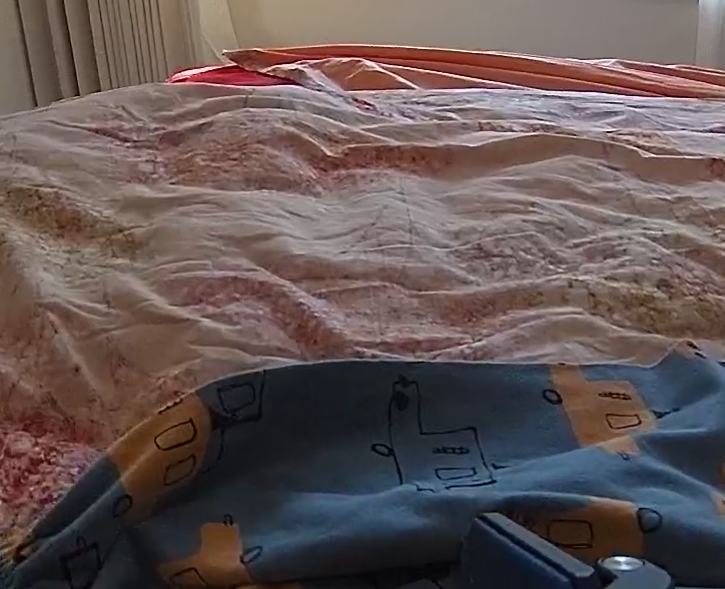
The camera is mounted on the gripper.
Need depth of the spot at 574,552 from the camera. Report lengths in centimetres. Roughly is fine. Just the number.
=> 23
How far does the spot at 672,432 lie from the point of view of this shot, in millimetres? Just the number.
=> 302
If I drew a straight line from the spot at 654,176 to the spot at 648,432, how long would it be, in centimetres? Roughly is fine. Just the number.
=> 38
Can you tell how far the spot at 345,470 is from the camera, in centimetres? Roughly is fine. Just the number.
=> 30
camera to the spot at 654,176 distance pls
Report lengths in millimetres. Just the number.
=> 617
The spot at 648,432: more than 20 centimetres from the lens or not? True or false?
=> true
